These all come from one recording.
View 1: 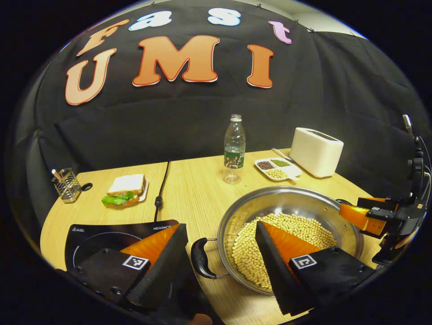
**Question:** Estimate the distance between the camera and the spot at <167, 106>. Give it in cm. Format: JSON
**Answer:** {"answer_cm": 54.1}

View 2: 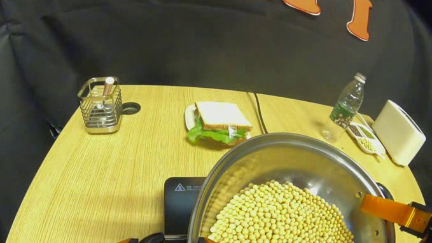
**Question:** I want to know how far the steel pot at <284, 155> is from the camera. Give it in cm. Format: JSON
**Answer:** {"answer_cm": 24.3}

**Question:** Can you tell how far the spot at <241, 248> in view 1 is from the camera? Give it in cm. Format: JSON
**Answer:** {"answer_cm": 22.1}

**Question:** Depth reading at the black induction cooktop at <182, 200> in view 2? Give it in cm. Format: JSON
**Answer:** {"answer_cm": 23.5}

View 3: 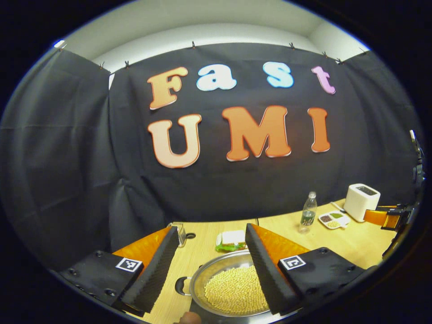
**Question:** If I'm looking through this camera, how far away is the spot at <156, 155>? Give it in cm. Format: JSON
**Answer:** {"answer_cm": 79.6}

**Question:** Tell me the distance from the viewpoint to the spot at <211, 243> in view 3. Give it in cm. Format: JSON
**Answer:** {"answer_cm": 55.1}

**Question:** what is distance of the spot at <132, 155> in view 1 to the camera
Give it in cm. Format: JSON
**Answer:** {"answer_cm": 58.3}

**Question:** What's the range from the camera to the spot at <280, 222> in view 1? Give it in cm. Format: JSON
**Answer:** {"answer_cm": 27.9}

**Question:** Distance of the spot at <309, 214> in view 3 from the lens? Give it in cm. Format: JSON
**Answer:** {"answer_cm": 47.9}

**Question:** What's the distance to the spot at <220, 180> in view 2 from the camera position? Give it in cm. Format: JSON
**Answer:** {"answer_cm": 18.0}

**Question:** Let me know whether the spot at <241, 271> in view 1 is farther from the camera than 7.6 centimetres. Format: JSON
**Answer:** {"answer": true}

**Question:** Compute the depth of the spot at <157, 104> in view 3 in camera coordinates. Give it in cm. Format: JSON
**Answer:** {"answer_cm": 76.6}

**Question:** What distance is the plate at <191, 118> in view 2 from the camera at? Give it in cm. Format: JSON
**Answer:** {"answer_cm": 47.1}

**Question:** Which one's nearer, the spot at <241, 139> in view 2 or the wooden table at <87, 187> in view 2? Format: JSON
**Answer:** {"answer": "wooden table at <87, 187> in view 2"}

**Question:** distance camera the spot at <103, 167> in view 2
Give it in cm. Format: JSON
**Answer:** {"answer_cm": 30.8}

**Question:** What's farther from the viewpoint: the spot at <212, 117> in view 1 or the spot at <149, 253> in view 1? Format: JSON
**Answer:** {"answer": "spot at <212, 117> in view 1"}

